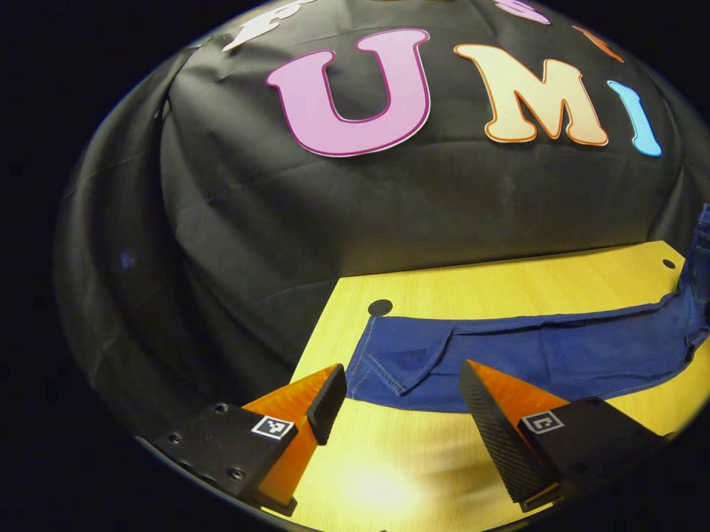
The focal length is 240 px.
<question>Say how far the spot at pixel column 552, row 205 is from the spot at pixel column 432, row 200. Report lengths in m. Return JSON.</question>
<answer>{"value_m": 0.276}</answer>
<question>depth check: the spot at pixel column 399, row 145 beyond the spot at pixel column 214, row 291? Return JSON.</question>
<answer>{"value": false}</answer>
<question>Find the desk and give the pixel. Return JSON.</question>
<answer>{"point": [519, 284]}</answer>
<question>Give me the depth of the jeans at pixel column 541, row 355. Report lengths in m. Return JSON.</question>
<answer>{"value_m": 0.244}</answer>
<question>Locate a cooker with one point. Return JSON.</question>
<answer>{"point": null}</answer>
